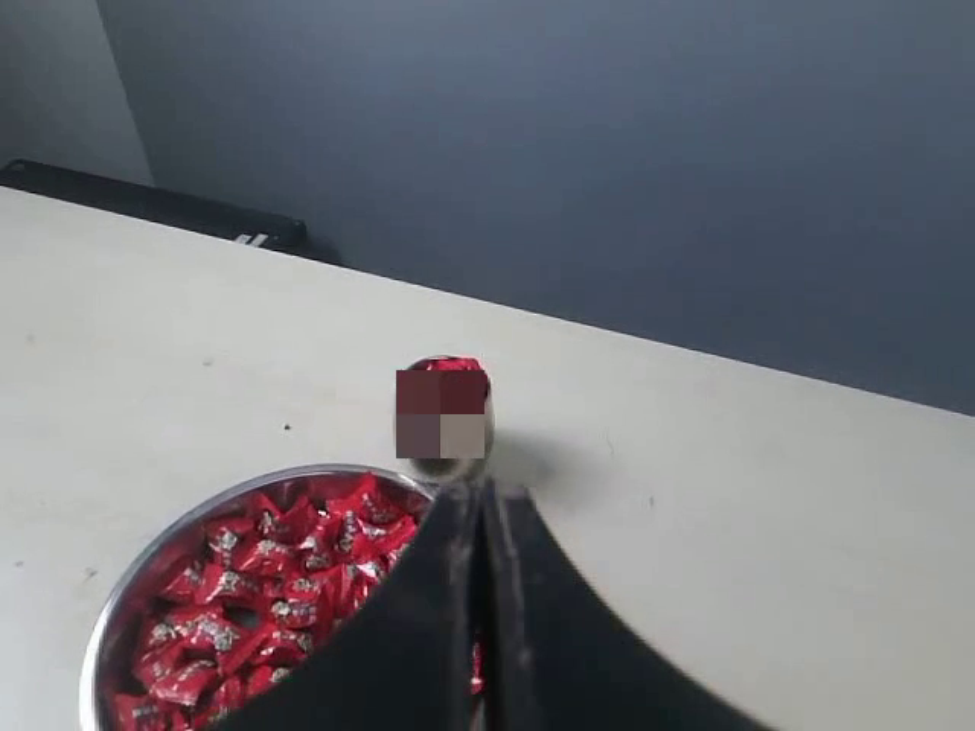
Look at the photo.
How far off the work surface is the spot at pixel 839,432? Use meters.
0.000
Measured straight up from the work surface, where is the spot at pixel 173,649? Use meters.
0.021
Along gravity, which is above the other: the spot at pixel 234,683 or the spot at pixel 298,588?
spot at pixel 234,683
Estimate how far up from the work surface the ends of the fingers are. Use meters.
0.340
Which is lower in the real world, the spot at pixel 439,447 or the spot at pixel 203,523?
spot at pixel 203,523
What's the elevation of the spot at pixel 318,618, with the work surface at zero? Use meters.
0.018
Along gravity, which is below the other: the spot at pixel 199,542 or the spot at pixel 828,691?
spot at pixel 828,691
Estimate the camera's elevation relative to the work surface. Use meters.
0.442
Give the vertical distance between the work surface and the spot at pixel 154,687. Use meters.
0.034
